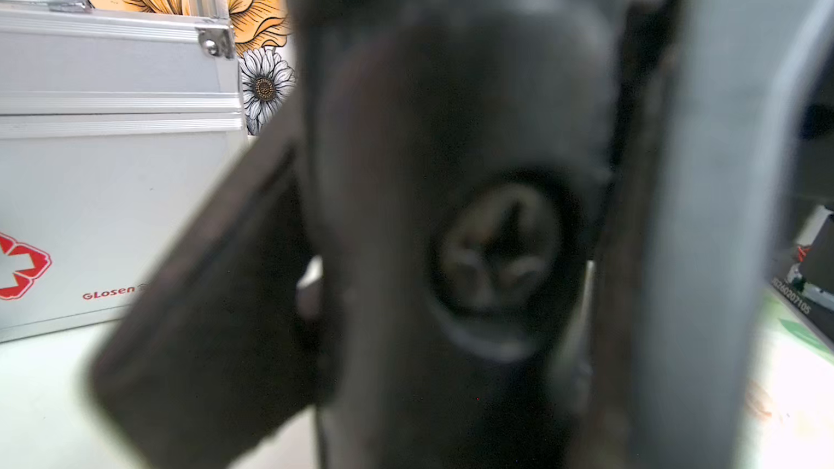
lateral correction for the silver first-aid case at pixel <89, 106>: Left
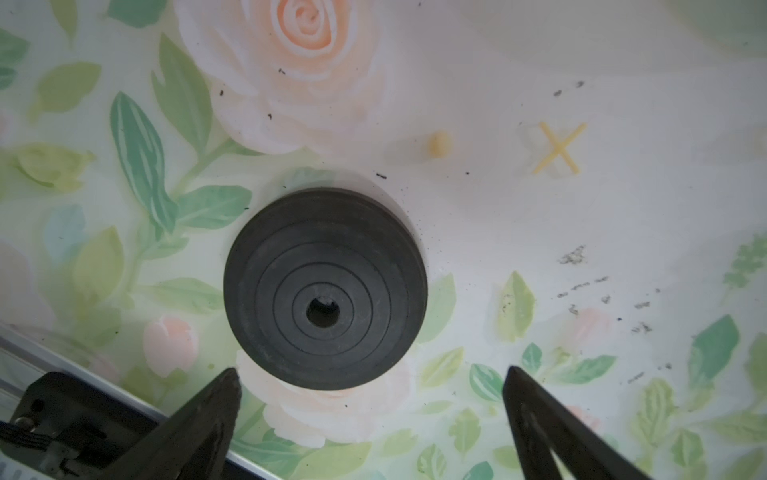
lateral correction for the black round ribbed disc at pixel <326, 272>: Left
